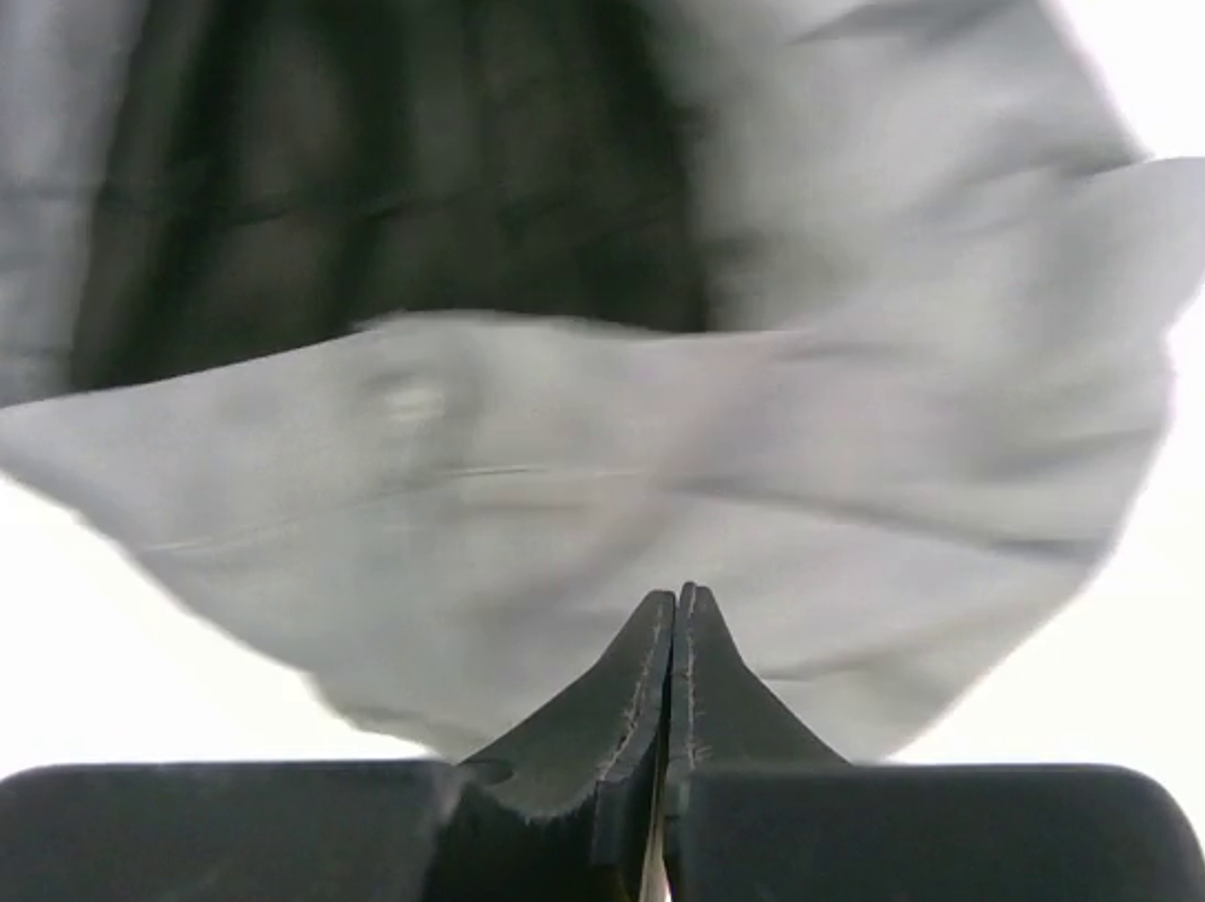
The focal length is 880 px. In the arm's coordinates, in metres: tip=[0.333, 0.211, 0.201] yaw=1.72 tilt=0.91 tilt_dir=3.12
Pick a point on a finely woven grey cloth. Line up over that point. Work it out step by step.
Finely woven grey cloth: at (424, 510)
Going straight down, the gripper lands at: (605, 562)
Offset right in the picture: about -0.057 m
Offset up in the picture: about 0.018 m
Picture right, in the arm's axes = (cos(yaw), sin(yaw)) = (cos(1.72), sin(1.72)) = (-0.149, 0.989)
Picture up, in the arm's axes = (-sin(yaw), cos(yaw)) = (-0.989, -0.149)
Move = offset right * picture right + offset up * picture up = -0.057 * (-0.149, 0.989) + 0.018 * (-0.989, -0.149) = (-0.009, -0.059) m
Target = tip + move = (0.333, 0.211) + (-0.009, -0.059) = (0.324, 0.152) m
Distance to move = sqrt((-0.009)^2 + (-0.059)^2) = 0.060 m
Lined up before moving (within 0.02 m)? 0.060 >= 0.02, so no
